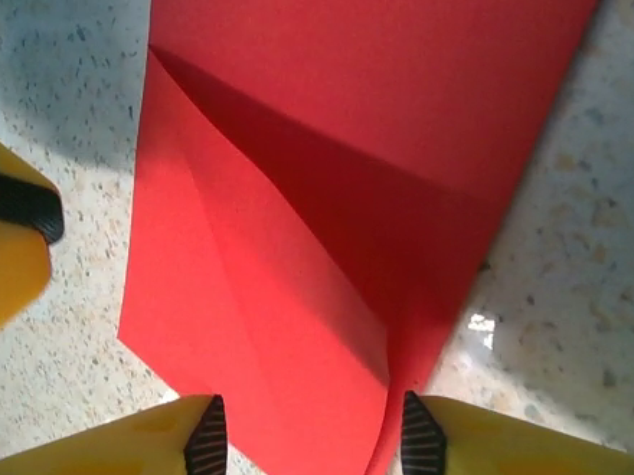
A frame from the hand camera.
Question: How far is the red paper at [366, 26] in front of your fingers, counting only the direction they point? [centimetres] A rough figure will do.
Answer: 4 centimetres.

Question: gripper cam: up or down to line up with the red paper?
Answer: Up.

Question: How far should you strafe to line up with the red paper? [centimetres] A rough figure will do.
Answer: Right: 1 centimetre.

